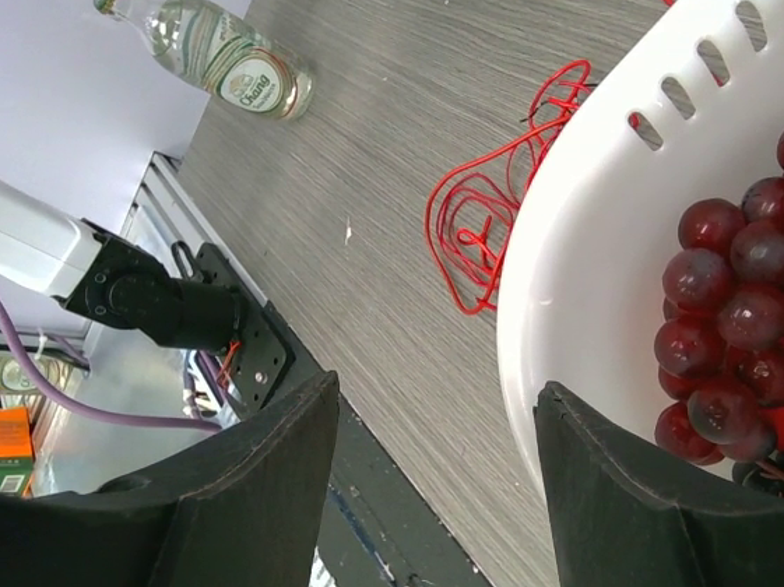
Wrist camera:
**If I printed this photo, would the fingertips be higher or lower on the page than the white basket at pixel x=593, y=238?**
Lower.

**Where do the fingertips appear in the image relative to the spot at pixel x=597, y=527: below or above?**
Above.

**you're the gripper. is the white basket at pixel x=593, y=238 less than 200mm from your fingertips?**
Yep.

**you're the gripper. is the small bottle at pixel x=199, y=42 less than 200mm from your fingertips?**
Nope.

